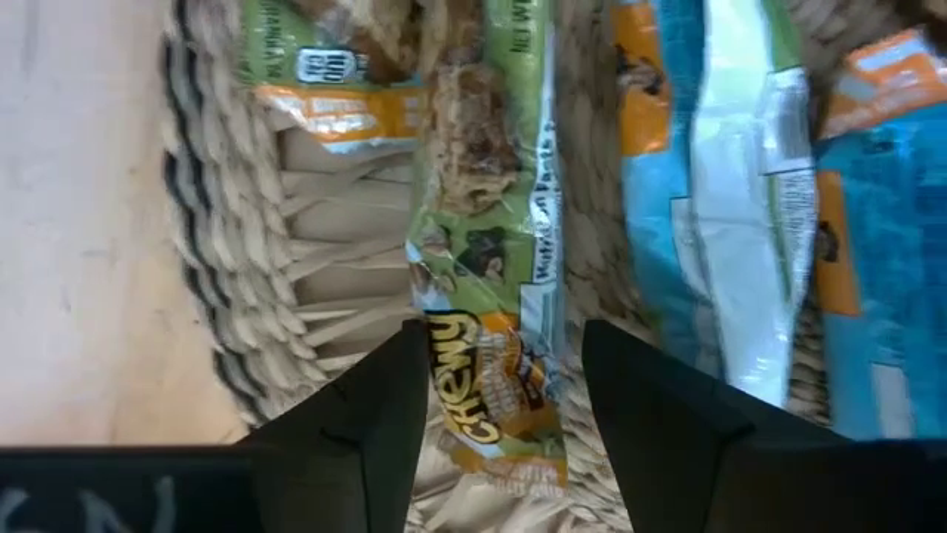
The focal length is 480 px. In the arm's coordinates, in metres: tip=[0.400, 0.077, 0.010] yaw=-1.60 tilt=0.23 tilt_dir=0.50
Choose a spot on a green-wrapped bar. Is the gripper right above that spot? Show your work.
Green-wrapped bar: at (490, 282)
Where the gripper would land: (516, 344)
Offset right in the picture ≈ -0.005 m
Offset up in the picture ≈ 0.017 m
Picture right, in the arm's axes = (cos(yaw), sin(yaw)) = (cos(-1.60), sin(-1.60)) = (-0.029, -1.000)
Picture up, in the arm's axes = (-sin(yaw), cos(yaw)) = (1.000, -0.029)
Move = offset right × picture right + offset up × picture up = -0.005 × (-0.029, -1.000) + 0.017 × (1.000, -0.029) = (0.017, 0.005) m
Goal = tip + move = (0.400, 0.077) + (0.017, 0.005) = (0.417, 0.082) m
Length of the move = √(0.017² + 0.005²) = 0.018 m
Lined up (within 0.02 m)? 0.018 < 0.02, so yes
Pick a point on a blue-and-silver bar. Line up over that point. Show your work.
Blue-and-silver bar: at (739, 193)
Where the gripper would land: (516, 344)
Offset right in the picture ≈ 0.042 m
Offset up in the picture ≈ 0.034 m
Picture right, in the arm's axes = (cos(yaw), sin(yaw)) = (cos(-1.60), sin(-1.60)) = (-0.029, -1.000)
Picture up, in the arm's axes = (-sin(yaw), cos(yaw)) = (1.000, -0.029)
Move = offset right × picture right + offset up × picture up = 0.042 × (-0.029, -1.000) + 0.034 × (1.000, -0.029) = (0.033, -0.043) m
Goal = tip + move = (0.400, 0.077) + (0.033, -0.043) = (0.433, 0.034) m
Length of the move = √(0.033² + (-0.043)²) = 0.054 m
Lined up already (within 0.02 m)? 0.054 ≥ 0.02, so no
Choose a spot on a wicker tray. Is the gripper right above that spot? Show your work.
Wicker tray: at (244, 282)
Where the gripper would land: (516, 344)
Offset right in the picture ≈ -0.070 m
Offset up in the picture ≈ 0.011 m
Picture right, in the arm's axes = (cos(yaw), sin(yaw)) = (cos(-1.60), sin(-1.60)) = (-0.029, -1.000)
Picture up, in the arm's axes = (-sin(yaw), cos(yaw)) = (1.000, -0.029)
Move = offset right × picture right + offset up × picture up = -0.070 × (-0.029, -1.000) + 0.011 × (1.000, -0.029) = (0.013, 0.070) m
Goal = tip + move = (0.400, 0.077) + (0.013, 0.070) = (0.413, 0.147) m
Length of the move = √(0.013² + 0.070²) = 0.071 m
Lined up (within 0.02 m)? 0.071 ≥ 0.02, so no
